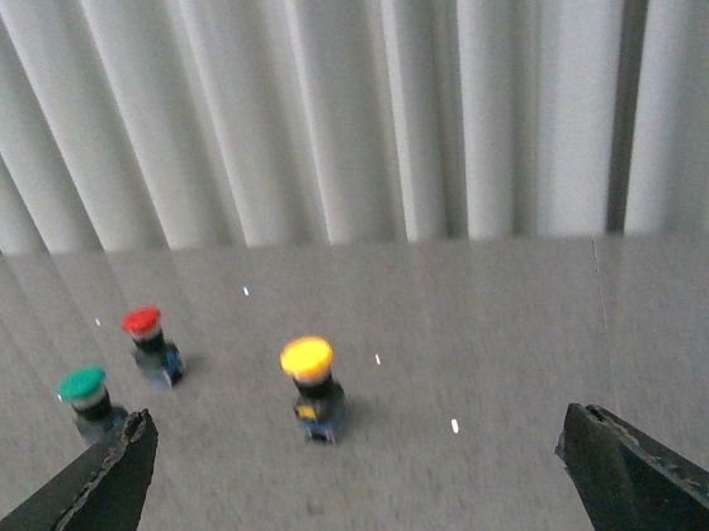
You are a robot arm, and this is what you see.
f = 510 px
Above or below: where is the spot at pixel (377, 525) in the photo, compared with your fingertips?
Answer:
below
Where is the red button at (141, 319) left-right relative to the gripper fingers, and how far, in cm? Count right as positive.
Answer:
-16.1
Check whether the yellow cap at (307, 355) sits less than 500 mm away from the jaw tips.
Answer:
yes
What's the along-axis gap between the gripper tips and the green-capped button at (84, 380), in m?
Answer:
0.241
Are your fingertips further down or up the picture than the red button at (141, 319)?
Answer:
down
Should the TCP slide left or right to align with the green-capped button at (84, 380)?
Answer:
left
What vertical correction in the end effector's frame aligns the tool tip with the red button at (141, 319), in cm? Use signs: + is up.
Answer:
-17.5
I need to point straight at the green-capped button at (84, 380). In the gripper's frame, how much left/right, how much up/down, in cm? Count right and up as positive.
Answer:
(-18.3, -17.9)
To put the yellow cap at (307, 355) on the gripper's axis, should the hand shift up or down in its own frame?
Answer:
down
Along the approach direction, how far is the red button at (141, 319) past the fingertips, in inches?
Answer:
12.9
